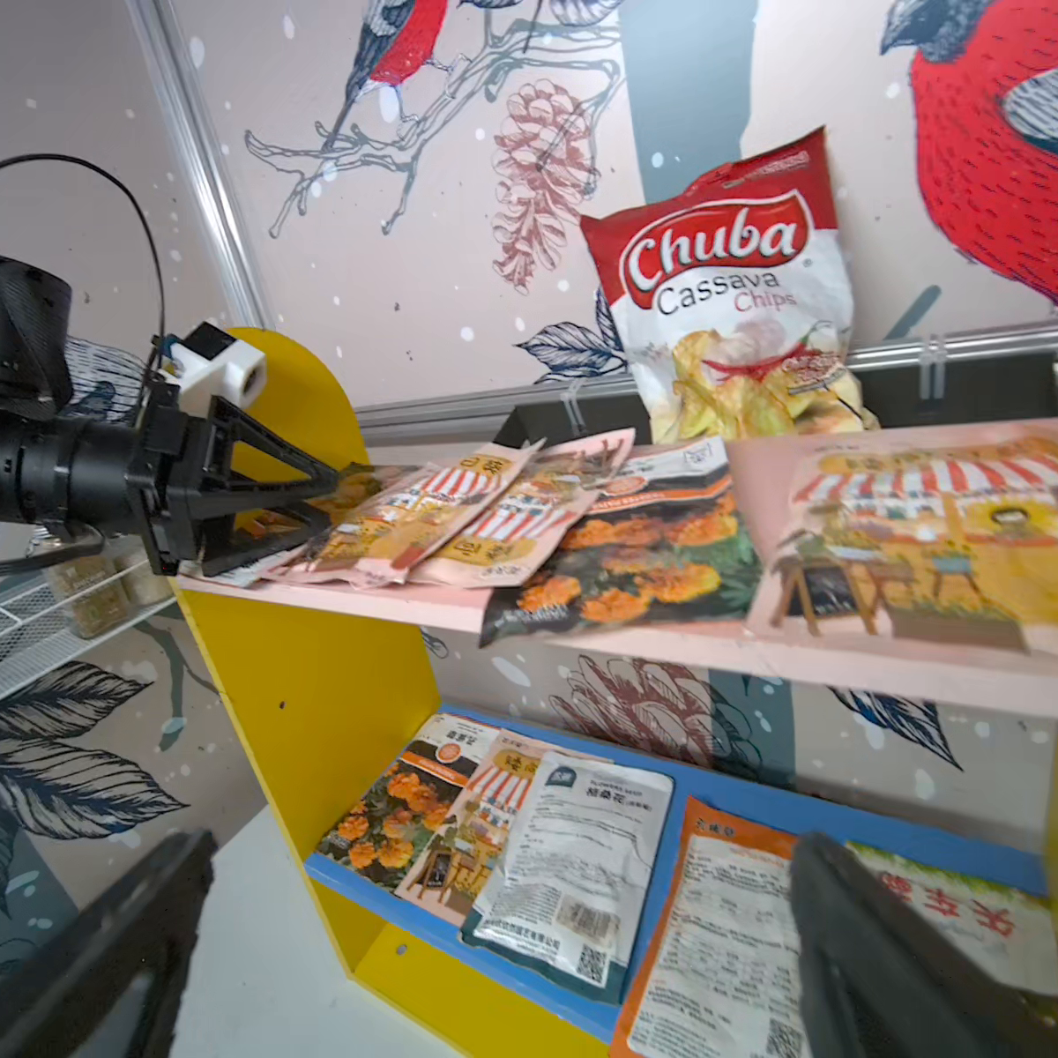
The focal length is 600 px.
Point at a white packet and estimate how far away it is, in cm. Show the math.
Position in the image: (561, 901)
Edges: (540, 972), (591, 760)
Span in pixels = √((591 − 540)² + (972 − 760)²) = 218 px
True span ≈ 16.1 cm
Distance = focal length × true span / span in pixels = 600 × 16.1 / 218 = 44.3 cm
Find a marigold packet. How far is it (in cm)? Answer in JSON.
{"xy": [496, 553], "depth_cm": 29.4}
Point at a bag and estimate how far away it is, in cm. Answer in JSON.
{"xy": [719, 266], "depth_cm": 42.5}
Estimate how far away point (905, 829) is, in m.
0.404
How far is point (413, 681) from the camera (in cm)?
60.9
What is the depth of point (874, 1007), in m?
0.079
